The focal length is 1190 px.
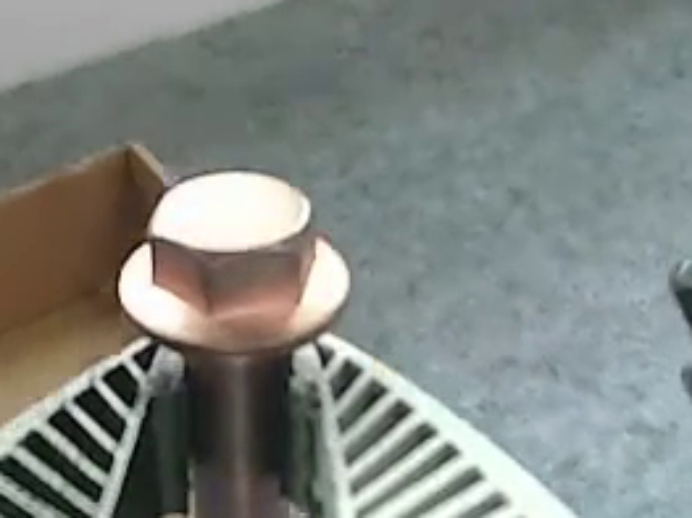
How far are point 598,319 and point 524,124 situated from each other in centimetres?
10.7

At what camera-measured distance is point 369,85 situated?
1.591 ft

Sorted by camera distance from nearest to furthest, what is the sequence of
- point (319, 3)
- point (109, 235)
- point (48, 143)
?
1. point (109, 235)
2. point (48, 143)
3. point (319, 3)

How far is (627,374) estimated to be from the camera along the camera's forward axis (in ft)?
1.170

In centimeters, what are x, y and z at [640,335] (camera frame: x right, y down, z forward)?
(8.8, 2.3, 36.9)

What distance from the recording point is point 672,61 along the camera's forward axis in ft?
1.585

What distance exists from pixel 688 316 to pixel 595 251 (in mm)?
193

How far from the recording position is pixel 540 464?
0.333 metres

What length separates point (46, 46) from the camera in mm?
495

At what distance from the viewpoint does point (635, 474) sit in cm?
33.0

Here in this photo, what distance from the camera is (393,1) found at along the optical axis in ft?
1.759

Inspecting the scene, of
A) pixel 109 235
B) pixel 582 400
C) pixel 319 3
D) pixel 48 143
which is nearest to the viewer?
pixel 582 400

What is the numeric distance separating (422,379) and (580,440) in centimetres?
4.8

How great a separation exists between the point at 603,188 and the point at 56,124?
217 millimetres

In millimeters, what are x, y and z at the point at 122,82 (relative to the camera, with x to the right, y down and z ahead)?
(-95, -75, 498)

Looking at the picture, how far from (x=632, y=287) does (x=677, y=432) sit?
59 millimetres

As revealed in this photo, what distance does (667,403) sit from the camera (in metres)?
0.348

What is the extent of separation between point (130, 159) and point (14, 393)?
0.264 feet

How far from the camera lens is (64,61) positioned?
50.4cm

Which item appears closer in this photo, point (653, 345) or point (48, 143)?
point (653, 345)

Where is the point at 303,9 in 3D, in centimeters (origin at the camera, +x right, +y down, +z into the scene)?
(-1.9, -11.4, 53.4)

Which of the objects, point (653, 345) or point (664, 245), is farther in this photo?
point (664, 245)

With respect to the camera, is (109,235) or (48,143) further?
(48,143)
